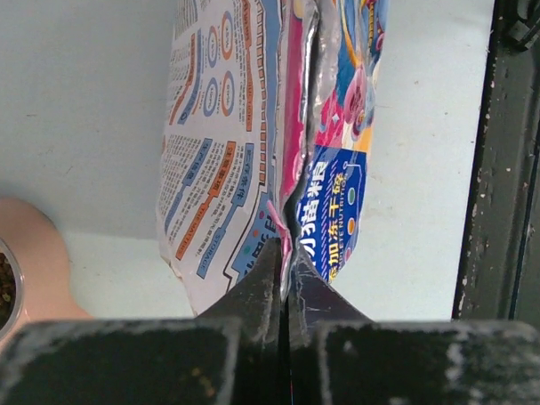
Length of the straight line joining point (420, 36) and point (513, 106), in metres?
0.124 m

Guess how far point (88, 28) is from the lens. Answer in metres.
0.395 m

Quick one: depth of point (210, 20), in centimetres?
23.7 cm

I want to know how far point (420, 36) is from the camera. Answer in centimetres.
38.5 cm

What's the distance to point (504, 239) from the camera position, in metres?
0.398 m

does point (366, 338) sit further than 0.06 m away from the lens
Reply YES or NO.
NO

